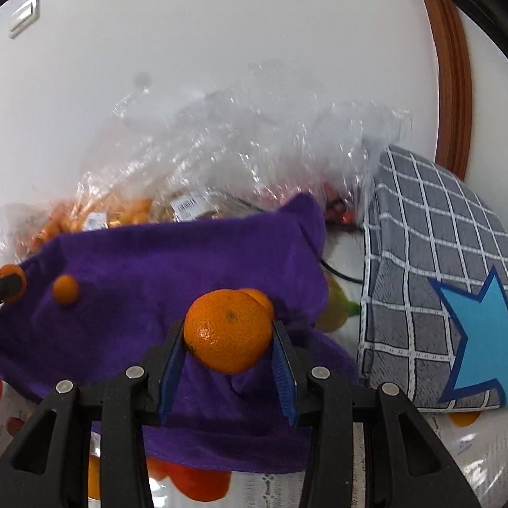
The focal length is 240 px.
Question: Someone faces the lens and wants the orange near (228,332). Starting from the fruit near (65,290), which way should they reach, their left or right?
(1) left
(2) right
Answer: 1

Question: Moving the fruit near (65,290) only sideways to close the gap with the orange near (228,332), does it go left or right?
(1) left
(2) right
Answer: 2

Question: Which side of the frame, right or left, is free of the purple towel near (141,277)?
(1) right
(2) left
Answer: 1

